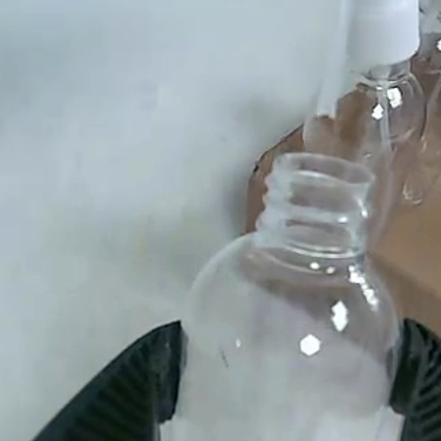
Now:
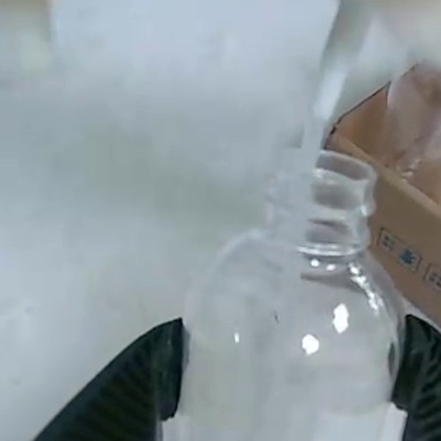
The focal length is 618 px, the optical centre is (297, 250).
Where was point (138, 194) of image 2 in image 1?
[75, 242]
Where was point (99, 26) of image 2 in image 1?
[29, 81]
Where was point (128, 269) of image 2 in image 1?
[68, 317]
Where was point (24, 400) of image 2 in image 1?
out of view
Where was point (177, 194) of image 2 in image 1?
[114, 239]
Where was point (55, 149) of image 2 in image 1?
out of view
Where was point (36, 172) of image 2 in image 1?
out of view
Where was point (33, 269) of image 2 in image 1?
out of view
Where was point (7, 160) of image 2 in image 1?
out of view
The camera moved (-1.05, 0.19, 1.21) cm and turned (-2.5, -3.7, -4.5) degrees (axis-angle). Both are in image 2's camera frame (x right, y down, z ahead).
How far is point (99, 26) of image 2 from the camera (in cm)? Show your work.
Match in image 1: (29, 81)
Lens distortion: small
Without the rotation = (29, 81) rotated by (2.5, 3.7, 4.5) degrees = (87, 37)
Parallax in x = 87 - 99 = -12 px
Pixels from centre = 87 - 297 = -210 px
Depth = (focal length * move right - pixels from centre * move ahead) / parallax = (618 * (-1.05) - (-210) * 1.21) / (-12) = (-648.9 - (-254.1)) / (-12) = -394.8 / (-12) = 32.9 cm
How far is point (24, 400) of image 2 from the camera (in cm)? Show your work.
Match in image 1: out of view, so can't triangulate
Depth: about 21.2 cm
